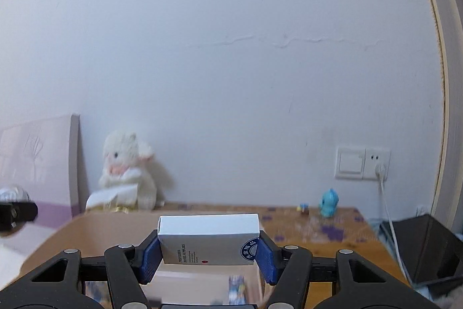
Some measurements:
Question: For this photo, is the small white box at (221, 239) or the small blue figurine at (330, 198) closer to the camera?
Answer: The small white box.

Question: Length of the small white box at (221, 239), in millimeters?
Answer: 51 millimetres.

